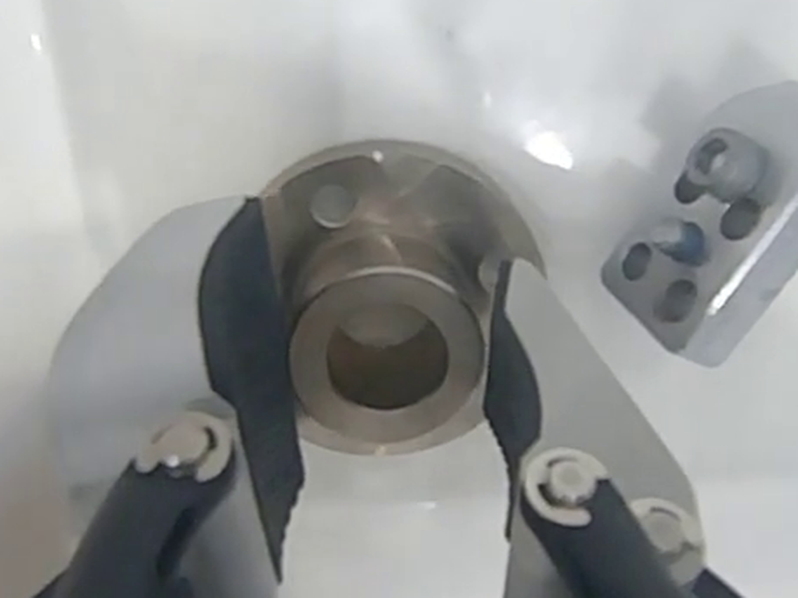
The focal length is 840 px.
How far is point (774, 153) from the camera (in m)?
0.13
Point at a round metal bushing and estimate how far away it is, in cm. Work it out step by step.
Position in the image: (392, 239)
Edge pixels: (388, 142), (434, 443)
Size in pixels = √((434 - 388)² + (443 - 142)²) = 304 px
True size ≈ 5.0 cm
Depth = focal length × true size / size in pixels = 840 × 5.0 / 304 = 13.8 cm
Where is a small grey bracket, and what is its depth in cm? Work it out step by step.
Position in the image: (771, 174)
Edge pixels: (689, 145), (795, 271)
Size in pixels = √((795 - 689)² + (271 - 145)²) = 165 px
True size ≈ 2.5 cm
Depth = focal length × true size / size in pixels = 840 × 2.5 / 165 = 12.7 cm
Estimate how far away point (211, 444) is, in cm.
9.4
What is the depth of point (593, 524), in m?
0.09
